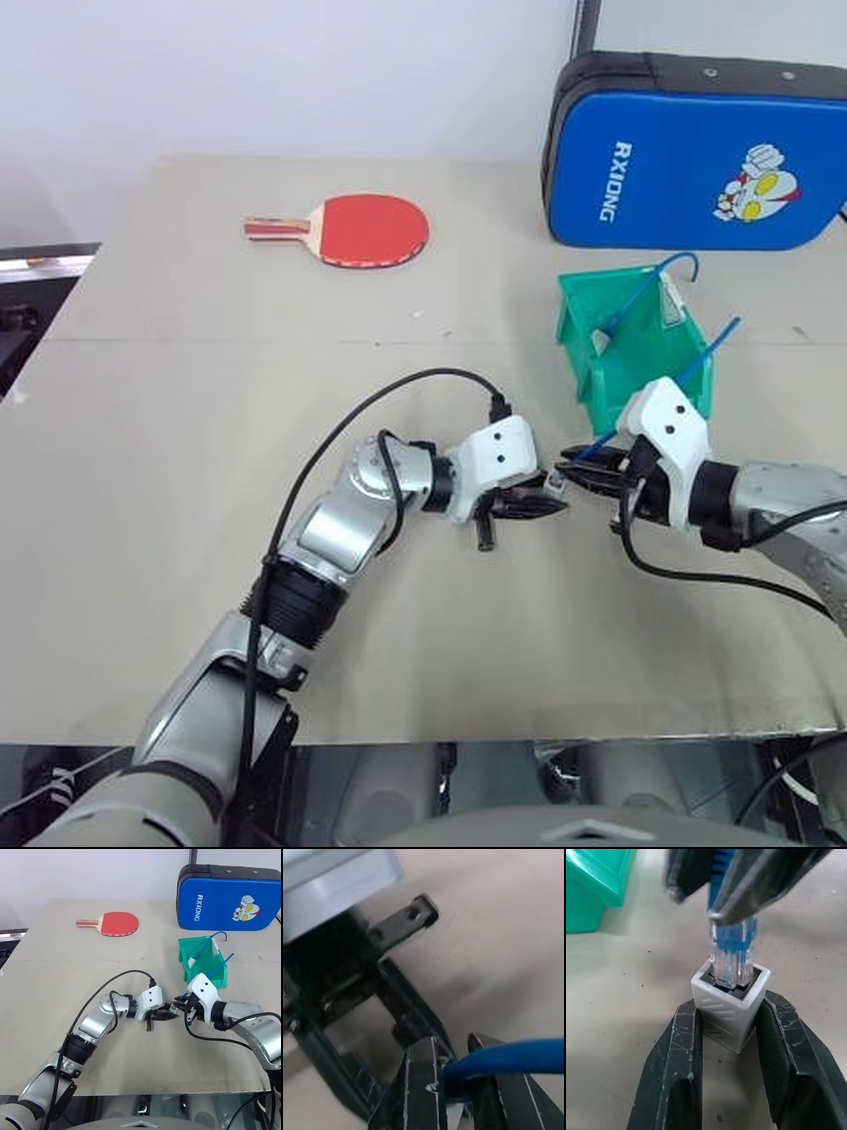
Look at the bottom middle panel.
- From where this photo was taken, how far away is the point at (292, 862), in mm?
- 78 mm
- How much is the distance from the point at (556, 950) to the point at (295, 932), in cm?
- 15.8 cm
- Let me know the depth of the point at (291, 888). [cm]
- 8.0 cm
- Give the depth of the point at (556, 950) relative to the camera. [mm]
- 200 mm
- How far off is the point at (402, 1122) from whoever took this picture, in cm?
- 6.1 cm
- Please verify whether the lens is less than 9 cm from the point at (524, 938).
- no
